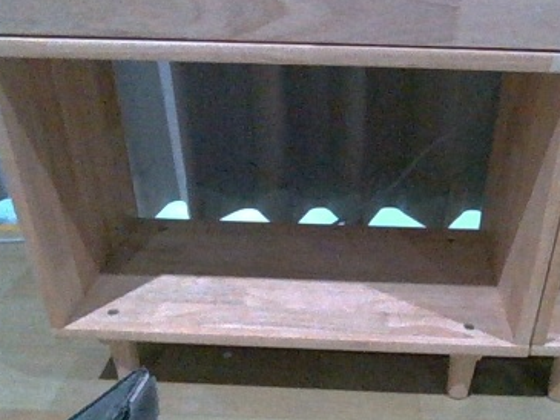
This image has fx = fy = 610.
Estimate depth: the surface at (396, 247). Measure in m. Around 0.91 metres.
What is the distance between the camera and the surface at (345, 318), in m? Approximately 0.79 metres.
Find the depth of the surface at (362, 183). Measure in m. Roughly 0.97 metres from the viewpoint.
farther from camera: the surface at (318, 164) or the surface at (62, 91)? Looks like the surface at (318, 164).
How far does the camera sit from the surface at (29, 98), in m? Maybe 0.67 metres.
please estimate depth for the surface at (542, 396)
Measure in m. 0.77 metres.
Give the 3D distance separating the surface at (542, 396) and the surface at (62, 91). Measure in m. They're about 0.71 metres apart.
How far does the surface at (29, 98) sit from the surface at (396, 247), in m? My estimate is 0.52 metres.
